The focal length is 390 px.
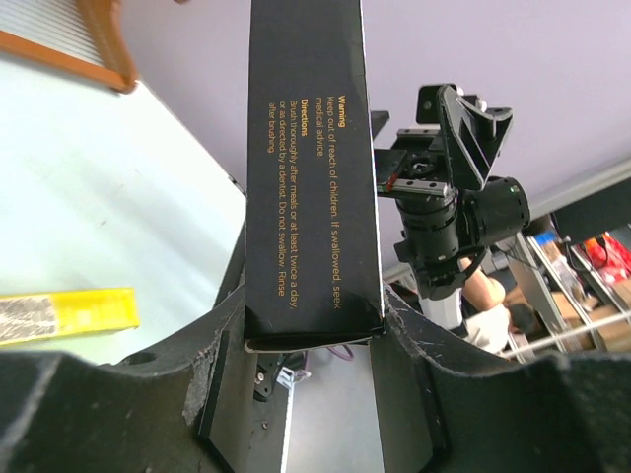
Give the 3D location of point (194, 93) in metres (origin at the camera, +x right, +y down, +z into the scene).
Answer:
(-0.213, -0.251, 0.656)

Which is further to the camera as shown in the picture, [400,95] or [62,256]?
[400,95]

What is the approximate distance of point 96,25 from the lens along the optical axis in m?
0.515

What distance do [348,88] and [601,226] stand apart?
938 mm

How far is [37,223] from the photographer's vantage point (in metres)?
0.341

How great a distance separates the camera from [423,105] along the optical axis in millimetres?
403

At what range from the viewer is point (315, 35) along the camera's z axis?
131 millimetres

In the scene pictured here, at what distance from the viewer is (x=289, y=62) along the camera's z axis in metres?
0.129

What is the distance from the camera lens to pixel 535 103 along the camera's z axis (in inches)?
25.62

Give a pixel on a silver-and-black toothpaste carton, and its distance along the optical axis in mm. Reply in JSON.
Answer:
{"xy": [311, 168], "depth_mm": 119}

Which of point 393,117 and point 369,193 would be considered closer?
point 369,193

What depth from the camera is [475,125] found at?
0.299 meters

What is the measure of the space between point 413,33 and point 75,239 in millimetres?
547

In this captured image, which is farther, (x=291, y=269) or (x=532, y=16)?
(x=532, y=16)

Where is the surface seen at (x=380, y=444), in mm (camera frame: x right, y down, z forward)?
(111, 373, 694)

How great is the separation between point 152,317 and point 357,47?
0.362m

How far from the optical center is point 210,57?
62.3 cm

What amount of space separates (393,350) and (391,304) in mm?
19
